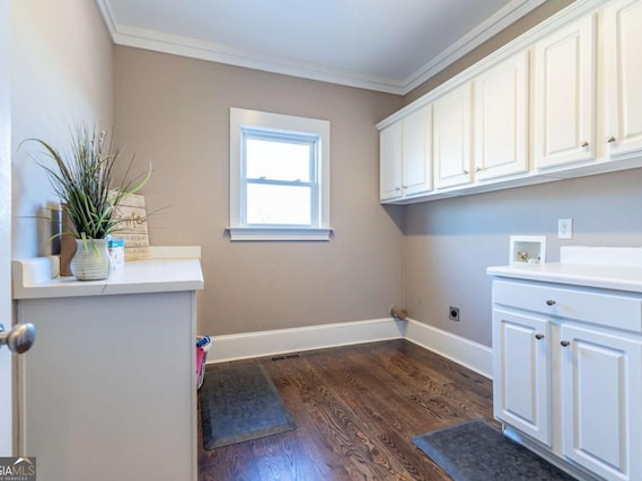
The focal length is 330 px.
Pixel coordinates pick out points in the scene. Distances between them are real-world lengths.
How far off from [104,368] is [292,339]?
1967 millimetres

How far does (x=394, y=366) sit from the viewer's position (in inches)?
103

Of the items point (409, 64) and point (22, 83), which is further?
point (409, 64)

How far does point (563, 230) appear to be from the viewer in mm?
1946

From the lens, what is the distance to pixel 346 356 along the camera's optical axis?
2839mm

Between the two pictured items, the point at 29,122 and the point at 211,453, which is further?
the point at 211,453

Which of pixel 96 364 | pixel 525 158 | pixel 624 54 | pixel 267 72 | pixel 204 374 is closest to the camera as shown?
pixel 96 364

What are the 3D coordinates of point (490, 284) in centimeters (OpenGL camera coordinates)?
(125, -32, -241)

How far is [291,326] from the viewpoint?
9.74 feet

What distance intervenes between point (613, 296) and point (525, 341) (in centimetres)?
44

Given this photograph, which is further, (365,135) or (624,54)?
(365,135)

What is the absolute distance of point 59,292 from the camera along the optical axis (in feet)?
3.44

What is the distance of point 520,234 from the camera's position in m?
2.21

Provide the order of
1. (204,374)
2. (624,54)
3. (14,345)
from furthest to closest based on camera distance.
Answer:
(204,374) → (624,54) → (14,345)

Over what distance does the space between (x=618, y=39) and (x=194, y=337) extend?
2.20 m

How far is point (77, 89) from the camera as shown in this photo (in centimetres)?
171

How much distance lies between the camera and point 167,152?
2.63m

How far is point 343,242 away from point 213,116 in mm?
1586

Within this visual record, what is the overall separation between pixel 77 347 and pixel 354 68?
2.97 metres

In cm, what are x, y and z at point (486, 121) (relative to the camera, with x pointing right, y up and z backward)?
(107, 77, -210)

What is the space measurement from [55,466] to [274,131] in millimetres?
2558

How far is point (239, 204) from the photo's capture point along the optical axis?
281 cm

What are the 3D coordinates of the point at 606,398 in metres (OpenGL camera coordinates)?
(1.07, -0.59, -1.22)
